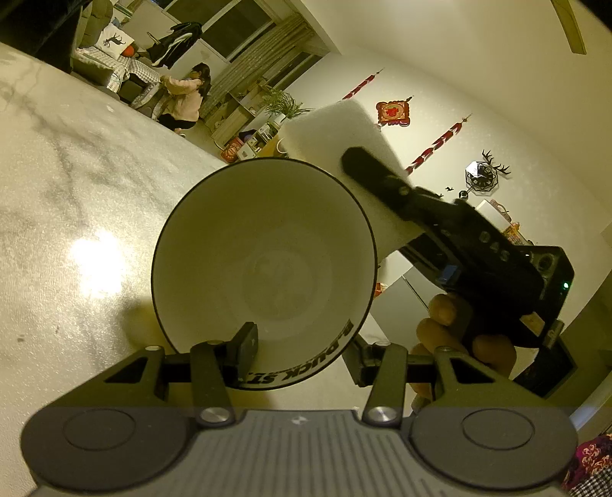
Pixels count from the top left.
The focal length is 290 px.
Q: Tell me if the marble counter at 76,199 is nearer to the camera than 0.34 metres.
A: Yes.
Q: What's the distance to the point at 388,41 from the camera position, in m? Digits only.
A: 2.670
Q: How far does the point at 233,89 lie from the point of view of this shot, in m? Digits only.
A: 3.821
